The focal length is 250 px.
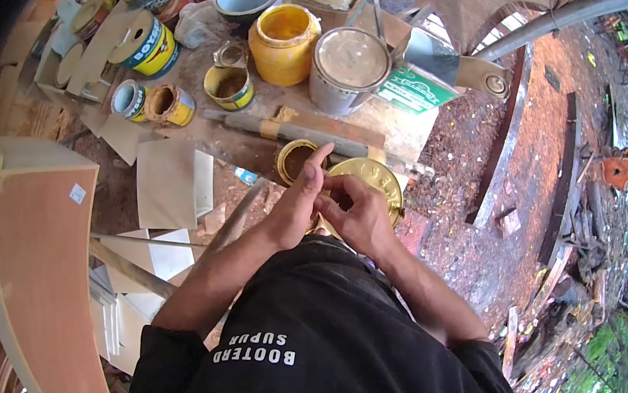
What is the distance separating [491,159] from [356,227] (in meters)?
1.945

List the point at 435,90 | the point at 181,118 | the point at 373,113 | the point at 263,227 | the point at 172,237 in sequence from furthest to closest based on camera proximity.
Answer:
the point at 172,237, the point at 373,113, the point at 181,118, the point at 435,90, the point at 263,227

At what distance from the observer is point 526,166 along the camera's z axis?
1.688m

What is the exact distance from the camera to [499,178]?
1555mm

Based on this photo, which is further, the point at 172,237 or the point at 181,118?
the point at 172,237

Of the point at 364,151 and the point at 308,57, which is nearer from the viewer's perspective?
the point at 308,57

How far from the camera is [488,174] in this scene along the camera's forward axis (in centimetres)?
159.7

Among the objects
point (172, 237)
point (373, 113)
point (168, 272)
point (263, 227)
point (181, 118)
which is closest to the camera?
point (263, 227)

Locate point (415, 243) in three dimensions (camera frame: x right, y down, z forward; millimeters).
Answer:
(673, 306, 1511)

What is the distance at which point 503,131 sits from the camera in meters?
1.584

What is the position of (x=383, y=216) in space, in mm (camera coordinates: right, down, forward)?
(95, 26, 324)

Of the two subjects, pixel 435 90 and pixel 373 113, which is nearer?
pixel 435 90

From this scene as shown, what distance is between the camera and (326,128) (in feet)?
2.015

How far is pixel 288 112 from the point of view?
2.053 ft

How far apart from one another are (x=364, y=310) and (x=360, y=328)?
0.037 m

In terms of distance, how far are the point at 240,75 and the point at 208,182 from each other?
0.908 meters

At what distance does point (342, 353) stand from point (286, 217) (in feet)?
0.542

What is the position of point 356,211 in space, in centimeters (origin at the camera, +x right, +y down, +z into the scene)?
(5.6, 2.0, 32.0)

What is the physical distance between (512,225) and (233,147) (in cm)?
216.9

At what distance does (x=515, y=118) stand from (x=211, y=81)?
226.5 cm

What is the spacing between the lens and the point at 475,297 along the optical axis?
5.572ft

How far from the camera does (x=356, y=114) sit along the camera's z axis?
655mm

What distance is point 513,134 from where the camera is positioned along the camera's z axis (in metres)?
1.517
